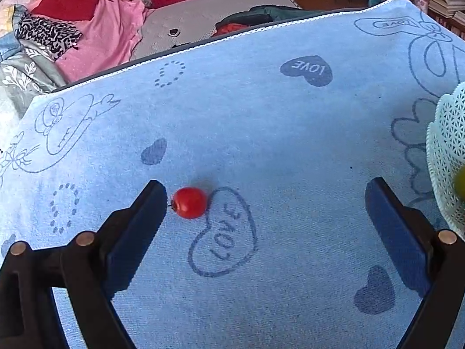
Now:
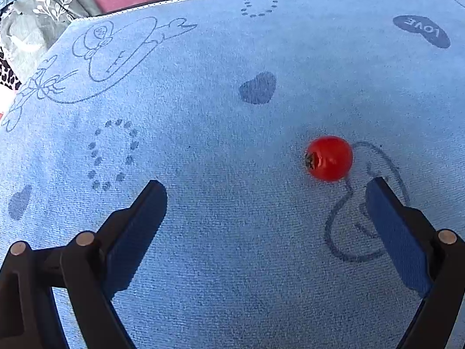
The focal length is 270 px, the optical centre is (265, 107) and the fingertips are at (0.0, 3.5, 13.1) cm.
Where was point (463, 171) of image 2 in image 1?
[315, 203]
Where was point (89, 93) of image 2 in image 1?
[48, 164]
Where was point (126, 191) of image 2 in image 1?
[72, 232]
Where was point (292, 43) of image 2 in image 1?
[183, 108]
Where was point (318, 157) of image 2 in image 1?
[176, 203]
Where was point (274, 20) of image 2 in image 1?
[176, 87]
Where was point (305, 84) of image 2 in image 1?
[187, 144]
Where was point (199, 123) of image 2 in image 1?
[114, 182]
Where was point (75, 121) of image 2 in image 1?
[40, 186]
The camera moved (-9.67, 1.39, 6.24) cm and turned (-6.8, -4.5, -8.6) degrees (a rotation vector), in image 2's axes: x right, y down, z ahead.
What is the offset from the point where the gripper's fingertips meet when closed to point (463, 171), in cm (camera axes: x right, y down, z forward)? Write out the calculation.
Match in image 1: (315, 203)
Lens distortion: too large to triangulate
Depth ≈ 15.4 cm
Right of the camera ≈ 14.3 cm
Down from the camera ≈ 4.7 cm
Offset = (right, down, depth) - fingertips = (14.3, 4.7, 15.4) - (0.0, 3.5, 13.1) = (14.3, 1.2, 2.3) cm
Would the fingertips close on that exact spot? no
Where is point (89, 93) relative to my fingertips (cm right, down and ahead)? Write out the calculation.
Match in image 1: (48, 164)
Lens distortion: too large to triangulate
Depth ≈ 23.2 cm
Right of the camera ≈ -17.9 cm
Down from the camera ≈ -1.4 cm
Offset = (right, down, depth) - fingertips = (-17.9, -1.4, 23.2) - (0.0, 3.5, 13.1) = (-17.9, -4.9, 10.1) cm
Would the fingertips close on that exact spot? no
